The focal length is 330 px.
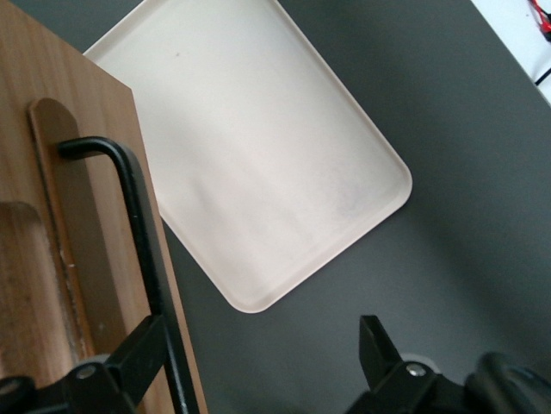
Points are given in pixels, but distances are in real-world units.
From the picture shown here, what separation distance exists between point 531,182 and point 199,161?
404 mm

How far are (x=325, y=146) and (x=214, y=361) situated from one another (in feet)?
1.016

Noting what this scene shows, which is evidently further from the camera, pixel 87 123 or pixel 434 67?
pixel 434 67

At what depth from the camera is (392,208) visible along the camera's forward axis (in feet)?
1.316

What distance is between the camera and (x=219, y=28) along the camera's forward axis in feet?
1.326

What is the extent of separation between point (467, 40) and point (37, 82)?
1.419 ft

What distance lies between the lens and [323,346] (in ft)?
1.375

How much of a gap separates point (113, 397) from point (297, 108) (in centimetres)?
36.8

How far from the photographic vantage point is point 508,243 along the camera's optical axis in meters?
0.399

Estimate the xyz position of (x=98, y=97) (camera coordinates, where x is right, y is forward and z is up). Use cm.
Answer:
(-12.1, 22.1, 7.3)

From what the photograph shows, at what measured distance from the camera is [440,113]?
1.296 ft

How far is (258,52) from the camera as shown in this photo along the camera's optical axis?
40.3 cm

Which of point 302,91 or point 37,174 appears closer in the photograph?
point 37,174

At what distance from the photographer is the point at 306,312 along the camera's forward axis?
0.418 m

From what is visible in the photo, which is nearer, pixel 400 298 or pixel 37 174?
pixel 37 174

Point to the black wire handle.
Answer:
[142,249]

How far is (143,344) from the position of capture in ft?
0.395

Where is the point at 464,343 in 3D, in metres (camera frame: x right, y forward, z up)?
(0.230, 0.408, -0.169)
